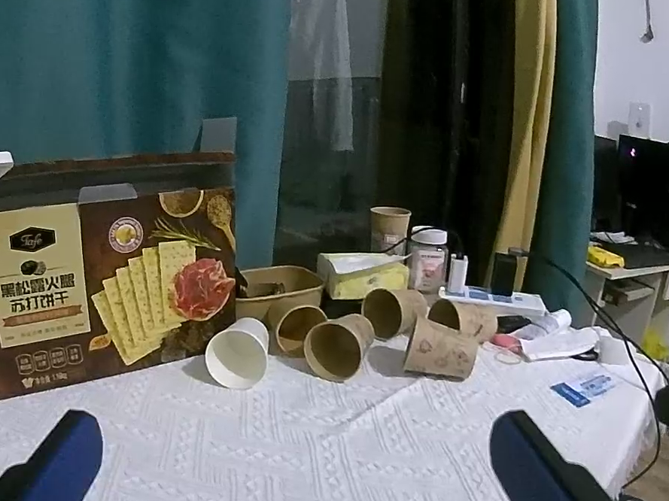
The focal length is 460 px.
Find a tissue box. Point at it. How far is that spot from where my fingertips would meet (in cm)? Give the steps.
Where the fingertips would meet: pixel (293, 401), depth ~ 13.1 cm
Tissue box: pixel (351, 274), depth ~ 68.0 cm
Forward = object depth - fingertip depth = 68.0 - 13.1 = 54.9 cm
Right of the fingertips ~ 8.5 cm
Down from the fingertips ~ -4.4 cm
Total distance = sqrt(forward**2 + right**2 + down**2) = sqrt(54.9**2 + 8.5**2 + (-4.4)**2) = 55.7 cm
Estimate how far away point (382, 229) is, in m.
0.813
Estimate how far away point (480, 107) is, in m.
1.177
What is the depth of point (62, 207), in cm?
44.0
